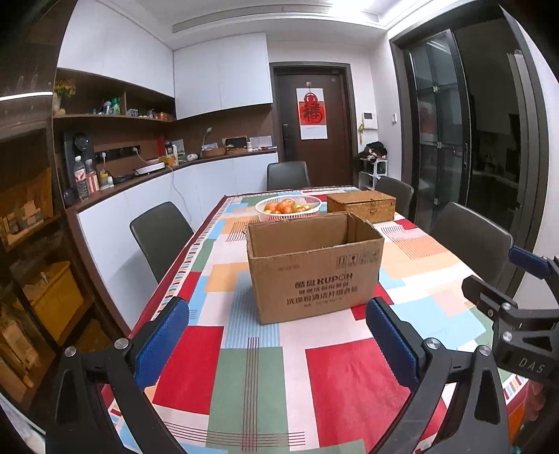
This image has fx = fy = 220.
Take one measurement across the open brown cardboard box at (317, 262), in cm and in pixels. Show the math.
Actual span ≈ 20.5 cm
Edge pixels: (311, 216), (325, 314)
Apparent span = √((325 − 311)² + (314 − 216)²) = 99 px
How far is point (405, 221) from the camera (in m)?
0.76
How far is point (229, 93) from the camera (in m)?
1.74
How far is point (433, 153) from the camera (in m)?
1.41
